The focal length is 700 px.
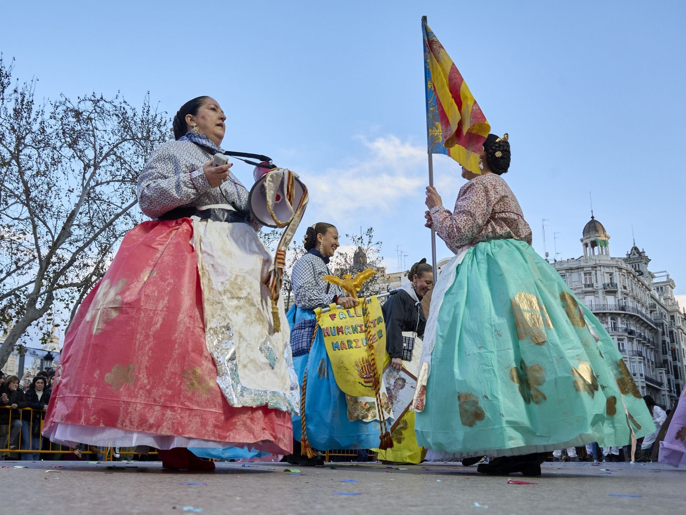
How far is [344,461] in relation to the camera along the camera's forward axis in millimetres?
9742

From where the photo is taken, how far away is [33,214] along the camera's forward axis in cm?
1747

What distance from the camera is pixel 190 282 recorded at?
3608 millimetres

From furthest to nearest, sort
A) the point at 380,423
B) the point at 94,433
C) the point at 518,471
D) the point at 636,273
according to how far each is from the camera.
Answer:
the point at 636,273, the point at 380,423, the point at 518,471, the point at 94,433

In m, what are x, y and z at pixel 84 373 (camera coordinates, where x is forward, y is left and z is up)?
(3.30, 1.21, -0.54)

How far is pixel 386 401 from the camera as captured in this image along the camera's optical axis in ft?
18.7

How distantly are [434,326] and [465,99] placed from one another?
1.93 m

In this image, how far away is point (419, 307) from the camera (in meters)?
7.07

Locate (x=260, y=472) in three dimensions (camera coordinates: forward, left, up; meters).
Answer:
(3.75, 0.44, -1.15)

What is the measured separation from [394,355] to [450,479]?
3019 millimetres

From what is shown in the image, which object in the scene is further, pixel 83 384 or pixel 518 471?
pixel 518 471

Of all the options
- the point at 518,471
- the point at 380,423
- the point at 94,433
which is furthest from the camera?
the point at 380,423

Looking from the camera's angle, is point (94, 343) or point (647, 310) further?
point (647, 310)

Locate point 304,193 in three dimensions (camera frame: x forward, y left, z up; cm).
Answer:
(415, 23, 38)

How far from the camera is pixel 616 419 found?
3742 millimetres

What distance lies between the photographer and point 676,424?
5820 millimetres

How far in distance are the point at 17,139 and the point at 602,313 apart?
198 feet

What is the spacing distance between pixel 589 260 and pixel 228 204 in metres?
70.5

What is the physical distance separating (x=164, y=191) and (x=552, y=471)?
123 inches

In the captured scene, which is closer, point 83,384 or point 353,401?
point 83,384

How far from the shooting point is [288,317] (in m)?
6.30

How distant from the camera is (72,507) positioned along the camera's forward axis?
1718 mm

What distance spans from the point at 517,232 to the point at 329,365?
201cm
